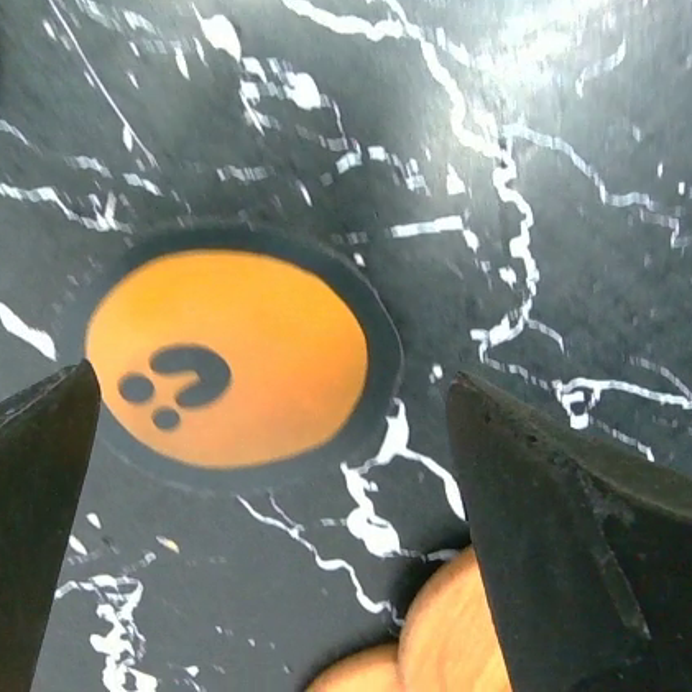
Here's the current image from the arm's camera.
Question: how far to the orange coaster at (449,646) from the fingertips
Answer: Around 115 mm to the orange coaster at (449,646).

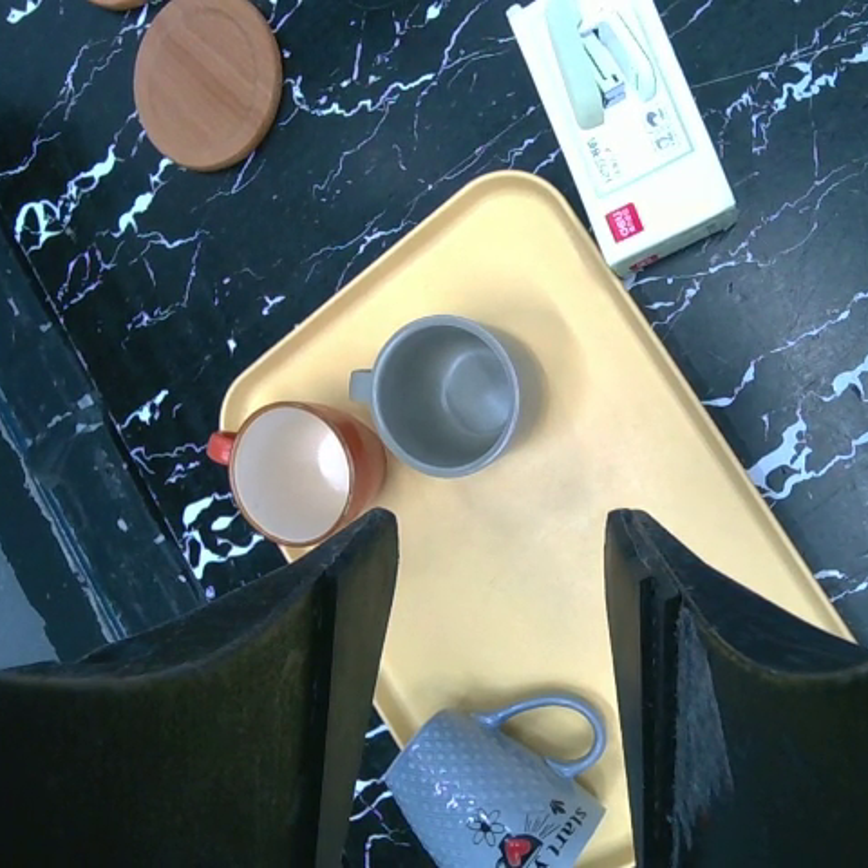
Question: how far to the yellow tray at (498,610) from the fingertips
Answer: Around 212 mm to the yellow tray at (498,610).

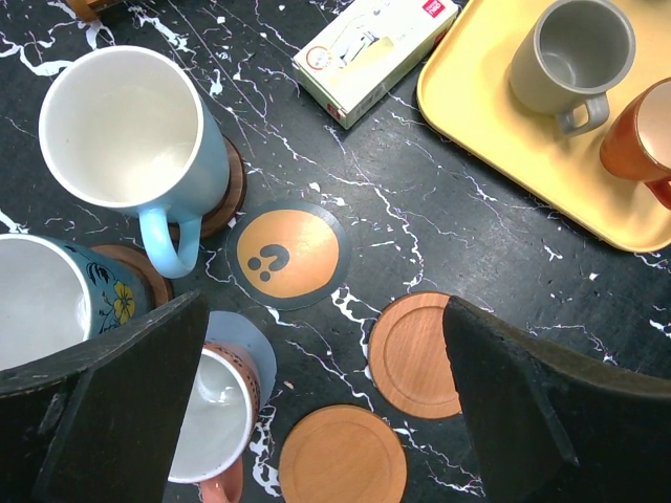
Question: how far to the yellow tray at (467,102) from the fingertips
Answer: Around 236 mm to the yellow tray at (467,102).

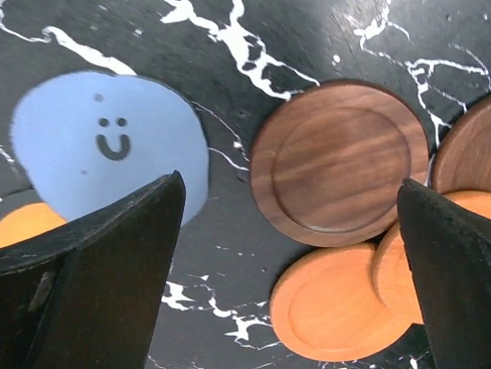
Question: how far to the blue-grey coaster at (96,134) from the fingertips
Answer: Around 94 mm to the blue-grey coaster at (96,134).

